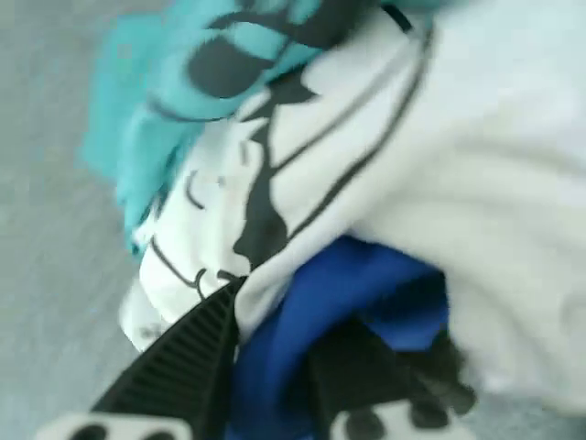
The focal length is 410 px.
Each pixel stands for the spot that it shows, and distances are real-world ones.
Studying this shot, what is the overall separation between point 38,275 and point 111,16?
0.206 m

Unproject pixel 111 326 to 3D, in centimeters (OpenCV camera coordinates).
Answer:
(-13.9, 8.1, 32.0)

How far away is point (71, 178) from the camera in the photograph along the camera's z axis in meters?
0.308

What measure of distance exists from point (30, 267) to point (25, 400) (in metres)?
0.126

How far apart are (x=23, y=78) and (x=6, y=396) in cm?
27.8

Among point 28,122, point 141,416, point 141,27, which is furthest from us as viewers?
point 28,122

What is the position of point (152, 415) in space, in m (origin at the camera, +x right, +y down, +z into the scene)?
(-0.026, 0.037, 0.078)

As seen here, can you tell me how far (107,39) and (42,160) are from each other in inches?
4.13

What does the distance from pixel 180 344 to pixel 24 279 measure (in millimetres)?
307

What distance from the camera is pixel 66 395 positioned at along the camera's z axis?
1.134 feet

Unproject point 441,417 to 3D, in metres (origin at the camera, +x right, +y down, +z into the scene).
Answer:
(0.027, 0.036, 0.076)

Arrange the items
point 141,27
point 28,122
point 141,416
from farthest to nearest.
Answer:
point 28,122 → point 141,27 → point 141,416

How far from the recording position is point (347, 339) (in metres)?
0.105

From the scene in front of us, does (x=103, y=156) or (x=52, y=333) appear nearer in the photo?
(x=103, y=156)

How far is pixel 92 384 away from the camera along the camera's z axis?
1.100 feet

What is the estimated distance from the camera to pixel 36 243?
32.9cm

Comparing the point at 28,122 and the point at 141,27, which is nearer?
the point at 141,27

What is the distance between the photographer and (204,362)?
95mm

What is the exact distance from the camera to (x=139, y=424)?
0.074 meters

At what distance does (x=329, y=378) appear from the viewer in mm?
91

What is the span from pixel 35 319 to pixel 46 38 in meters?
0.219

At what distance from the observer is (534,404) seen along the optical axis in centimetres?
24.4

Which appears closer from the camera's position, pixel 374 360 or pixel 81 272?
pixel 374 360
